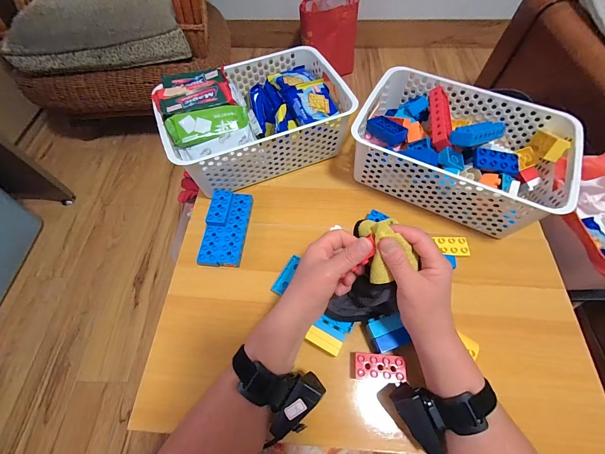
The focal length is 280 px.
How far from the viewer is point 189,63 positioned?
1055mm

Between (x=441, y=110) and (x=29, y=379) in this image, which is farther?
(x=29, y=379)

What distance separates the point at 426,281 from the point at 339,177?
0.281m

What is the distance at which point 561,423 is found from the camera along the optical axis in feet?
1.121

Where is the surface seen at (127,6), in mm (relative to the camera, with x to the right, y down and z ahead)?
(-670, -843, 1053)

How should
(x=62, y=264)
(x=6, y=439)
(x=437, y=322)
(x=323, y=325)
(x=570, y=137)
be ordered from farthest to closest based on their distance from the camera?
(x=62, y=264) → (x=6, y=439) → (x=570, y=137) → (x=323, y=325) → (x=437, y=322)

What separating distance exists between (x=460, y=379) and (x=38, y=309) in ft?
3.818

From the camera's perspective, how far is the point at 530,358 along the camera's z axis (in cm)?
38.1

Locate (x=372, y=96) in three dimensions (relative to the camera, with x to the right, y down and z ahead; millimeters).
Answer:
(117, -218, 461)

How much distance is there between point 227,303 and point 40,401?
2.569ft

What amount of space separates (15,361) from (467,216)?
1.223 m

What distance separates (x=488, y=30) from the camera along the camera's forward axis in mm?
1603

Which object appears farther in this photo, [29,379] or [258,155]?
[29,379]

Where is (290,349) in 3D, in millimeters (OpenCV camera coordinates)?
(-14, 137, 309)

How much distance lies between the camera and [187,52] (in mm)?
1022

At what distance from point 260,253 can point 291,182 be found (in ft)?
0.496

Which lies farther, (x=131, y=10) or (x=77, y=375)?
(x=131, y=10)

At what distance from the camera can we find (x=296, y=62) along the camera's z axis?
1.809ft

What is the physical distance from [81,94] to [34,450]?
46.20 inches

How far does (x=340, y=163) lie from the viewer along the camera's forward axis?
0.539 m

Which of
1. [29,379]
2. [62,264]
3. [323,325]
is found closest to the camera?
[323,325]

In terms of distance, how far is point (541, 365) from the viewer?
1.234 ft

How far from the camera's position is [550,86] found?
891 mm
